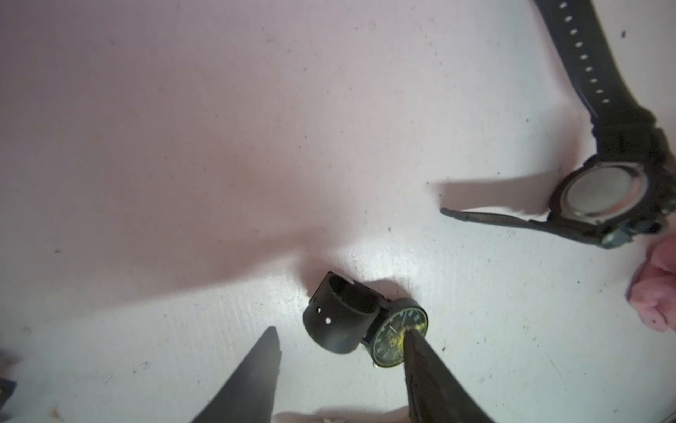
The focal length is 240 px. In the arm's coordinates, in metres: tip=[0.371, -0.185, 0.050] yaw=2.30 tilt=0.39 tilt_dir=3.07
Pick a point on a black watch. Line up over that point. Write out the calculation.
Black watch: pixel (613, 200)
Spot straight below the gripper: (335, 332)
Error right in the picture: about 0.155 m
Error up in the picture: about 0.046 m
Picture right, in the arm's axes = (cos(yaw), sin(yaw)) = (cos(2.30), sin(2.30)) = (-0.666, 0.746)
Picture up, in the arm's axes = (-sin(yaw), cos(yaw)) = (-0.746, -0.666)
Move = error right * picture right + error up * picture up = 0.155 * (-0.666, 0.746) + 0.046 * (-0.746, -0.666) = (-0.138, 0.085) m
Goal = tip + move = (0.371, -0.185) + (-0.138, 0.085) = (0.233, -0.100) m
Distance to move = sqrt((-0.138)^2 + 0.085^2) = 0.162 m
Lined up before the move (within 0.02 m)? 0.162 >= 0.02, so no
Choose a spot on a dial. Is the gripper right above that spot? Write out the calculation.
Dial: pixel (409, 318)
Spot straight below the gripper: (335, 332)
Error right in the picture: about 0.048 m
Error up in the picture: about -0.015 m, after correcting for the viewing angle (in raw pixels, the point is above the landing spot)
Picture right, in the arm's axes = (cos(yaw), sin(yaw)) = (cos(2.30), sin(2.30)) = (-0.666, 0.746)
Picture up, in the arm's axes = (-sin(yaw), cos(yaw)) = (-0.746, -0.666)
Move = error right * picture right + error up * picture up = 0.048 * (-0.666, 0.746) + (-0.015) * (-0.746, -0.666) = (-0.021, 0.046) m
Goal = tip + move = (0.371, -0.185) + (-0.021, 0.046) = (0.350, -0.139) m
Distance to move = sqrt((-0.021)^2 + 0.046^2) = 0.051 m
Lined up (within 0.02 m)? 0.051 >= 0.02, so no
